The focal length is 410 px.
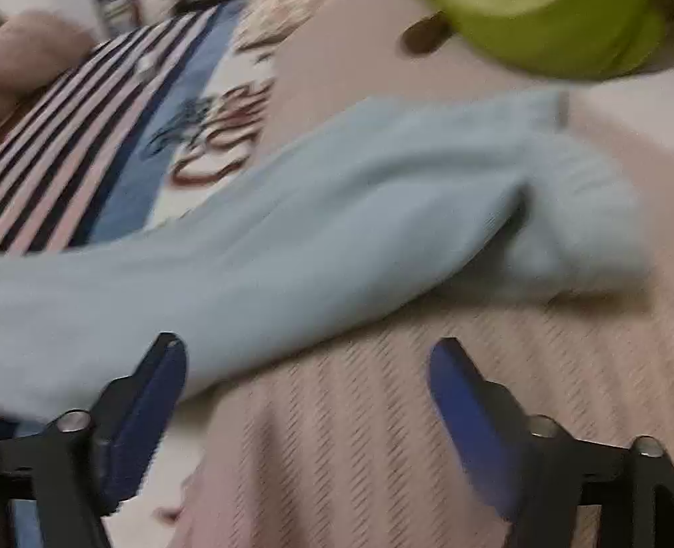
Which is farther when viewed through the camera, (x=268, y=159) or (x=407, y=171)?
(x=268, y=159)

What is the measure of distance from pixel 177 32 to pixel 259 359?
3.167 feet

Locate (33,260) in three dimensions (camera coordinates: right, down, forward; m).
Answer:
(-0.302, -0.006, 0.329)

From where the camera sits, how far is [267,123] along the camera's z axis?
13.66 inches

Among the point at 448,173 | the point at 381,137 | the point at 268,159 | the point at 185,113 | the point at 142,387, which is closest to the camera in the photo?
the point at 142,387

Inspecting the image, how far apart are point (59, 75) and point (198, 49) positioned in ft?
1.404

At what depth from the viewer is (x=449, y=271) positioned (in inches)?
5.78

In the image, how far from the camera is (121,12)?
195.2cm

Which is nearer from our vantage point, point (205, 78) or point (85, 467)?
point (85, 467)

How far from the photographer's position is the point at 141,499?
187mm

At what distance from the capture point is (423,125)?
212mm

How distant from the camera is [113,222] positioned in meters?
0.358

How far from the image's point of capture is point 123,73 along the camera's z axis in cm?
67.9

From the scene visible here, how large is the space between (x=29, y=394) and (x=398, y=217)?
0.882 feet

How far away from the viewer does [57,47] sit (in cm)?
70.4

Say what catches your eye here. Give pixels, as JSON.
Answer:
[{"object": "beige ribbed pillow", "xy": [614, 415]}]

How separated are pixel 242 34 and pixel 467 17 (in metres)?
0.459

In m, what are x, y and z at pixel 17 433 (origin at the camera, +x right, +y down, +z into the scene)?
(-0.224, 0.123, 0.212)
